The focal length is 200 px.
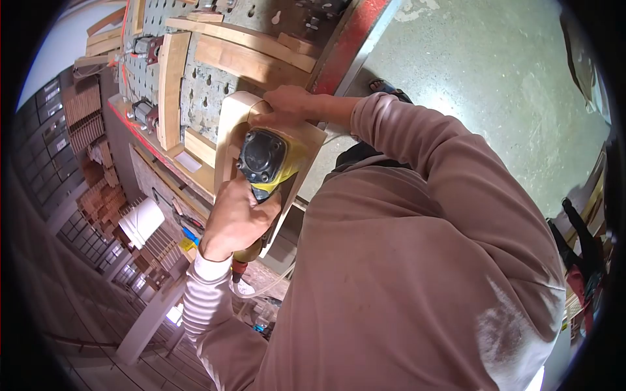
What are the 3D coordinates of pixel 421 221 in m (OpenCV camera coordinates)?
(0.105, 0.030, 0.171)

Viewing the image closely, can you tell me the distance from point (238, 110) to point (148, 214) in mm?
1470

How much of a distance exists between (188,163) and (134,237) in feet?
3.257

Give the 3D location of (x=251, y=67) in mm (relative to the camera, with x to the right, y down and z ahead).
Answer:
(-163, -331, 445)

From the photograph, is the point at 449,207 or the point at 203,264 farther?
the point at 203,264

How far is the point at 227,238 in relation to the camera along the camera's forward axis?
21.6 cm

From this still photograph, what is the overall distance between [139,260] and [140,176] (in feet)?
39.627

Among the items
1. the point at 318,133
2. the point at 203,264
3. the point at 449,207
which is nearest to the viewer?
the point at 449,207

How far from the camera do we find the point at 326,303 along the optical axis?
19.1cm

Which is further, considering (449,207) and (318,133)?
(318,133)

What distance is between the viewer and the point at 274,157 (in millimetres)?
208

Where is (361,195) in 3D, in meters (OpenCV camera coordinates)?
(0.072, 0.007, 0.290)

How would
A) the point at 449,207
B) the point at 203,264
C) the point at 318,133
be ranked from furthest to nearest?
the point at 318,133
the point at 203,264
the point at 449,207

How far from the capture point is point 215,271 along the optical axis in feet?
0.756

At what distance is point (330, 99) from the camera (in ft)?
0.969

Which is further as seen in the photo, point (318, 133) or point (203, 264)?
point (318, 133)

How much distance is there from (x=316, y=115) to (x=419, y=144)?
0.160 m

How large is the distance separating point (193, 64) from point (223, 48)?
0.193m

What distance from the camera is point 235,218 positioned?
219 mm

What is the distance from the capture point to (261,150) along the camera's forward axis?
0.207 meters

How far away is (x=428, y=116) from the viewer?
0.681 ft

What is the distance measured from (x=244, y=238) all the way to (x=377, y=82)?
3.447ft

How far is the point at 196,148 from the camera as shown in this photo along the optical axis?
72.4 cm
